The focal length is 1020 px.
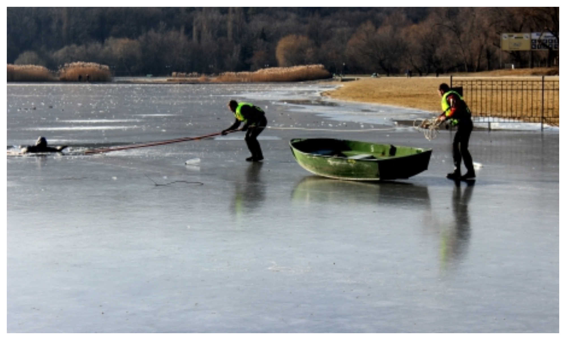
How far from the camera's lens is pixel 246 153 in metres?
20.9

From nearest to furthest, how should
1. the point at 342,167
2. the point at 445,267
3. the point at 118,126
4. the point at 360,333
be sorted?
the point at 360,333, the point at 445,267, the point at 342,167, the point at 118,126

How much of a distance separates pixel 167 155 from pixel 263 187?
5.95 metres

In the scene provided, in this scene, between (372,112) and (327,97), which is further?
(327,97)

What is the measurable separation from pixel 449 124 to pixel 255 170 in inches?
433

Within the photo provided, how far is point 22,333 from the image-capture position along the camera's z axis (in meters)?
6.96

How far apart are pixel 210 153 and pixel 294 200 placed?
751cm

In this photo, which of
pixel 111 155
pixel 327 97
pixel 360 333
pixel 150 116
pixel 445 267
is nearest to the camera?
pixel 360 333

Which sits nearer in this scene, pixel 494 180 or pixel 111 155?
pixel 494 180

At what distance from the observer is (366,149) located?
683 inches

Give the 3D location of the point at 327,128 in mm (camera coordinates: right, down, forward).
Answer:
(1286, -1196, 29344)

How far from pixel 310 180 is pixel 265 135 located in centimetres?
1032

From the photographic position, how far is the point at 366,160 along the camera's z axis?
599 inches

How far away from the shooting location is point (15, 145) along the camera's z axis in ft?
76.2

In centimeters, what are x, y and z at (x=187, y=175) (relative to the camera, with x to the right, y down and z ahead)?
(-158, 9, 1681)

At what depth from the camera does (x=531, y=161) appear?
61.8ft

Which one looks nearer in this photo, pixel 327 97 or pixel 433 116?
pixel 433 116

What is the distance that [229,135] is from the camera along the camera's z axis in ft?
86.5

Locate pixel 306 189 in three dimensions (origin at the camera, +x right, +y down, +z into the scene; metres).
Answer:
(0.34, 0.28, 14.86)

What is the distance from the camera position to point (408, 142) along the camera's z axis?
23781 millimetres

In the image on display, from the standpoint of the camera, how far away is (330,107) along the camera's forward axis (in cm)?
4466

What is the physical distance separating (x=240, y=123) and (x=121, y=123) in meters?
14.8

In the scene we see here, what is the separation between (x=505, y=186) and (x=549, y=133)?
37.8 ft
